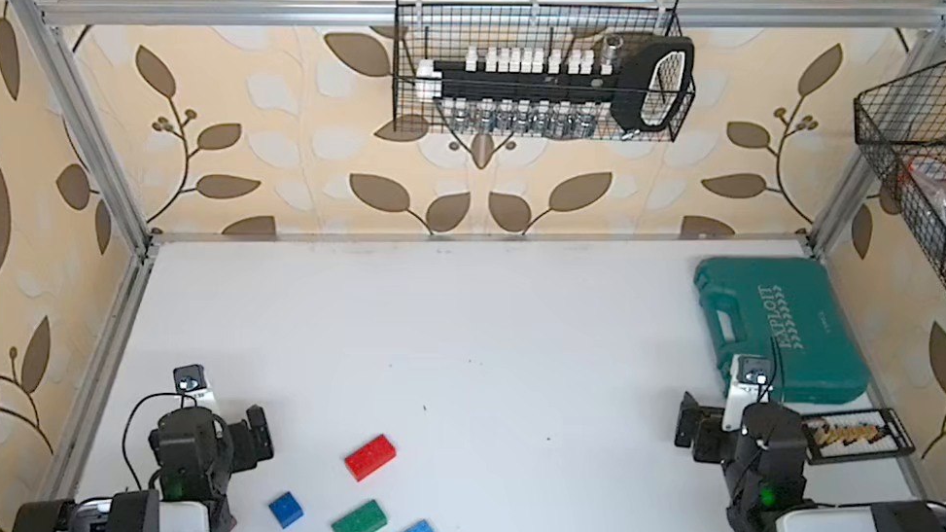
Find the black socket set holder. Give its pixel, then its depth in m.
(639, 83), 0.849 m
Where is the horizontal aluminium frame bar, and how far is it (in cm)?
(39, 12), 93.4 cm
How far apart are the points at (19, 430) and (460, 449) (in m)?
0.58
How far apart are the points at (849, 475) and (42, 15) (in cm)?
122.4
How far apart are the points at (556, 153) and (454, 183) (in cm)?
17.0
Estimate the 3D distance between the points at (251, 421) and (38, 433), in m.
0.34
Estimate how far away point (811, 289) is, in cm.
109.0
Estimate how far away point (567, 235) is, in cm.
125.4
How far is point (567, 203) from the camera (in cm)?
120.3
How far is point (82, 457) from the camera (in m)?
1.00
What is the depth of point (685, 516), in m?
0.91
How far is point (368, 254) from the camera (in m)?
1.21
